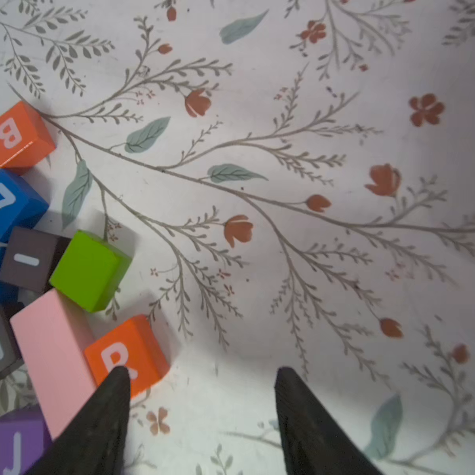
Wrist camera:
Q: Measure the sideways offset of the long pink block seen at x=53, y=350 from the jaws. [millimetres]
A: Left by 74mm.
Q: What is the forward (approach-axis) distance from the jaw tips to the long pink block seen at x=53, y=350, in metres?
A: 0.030m.
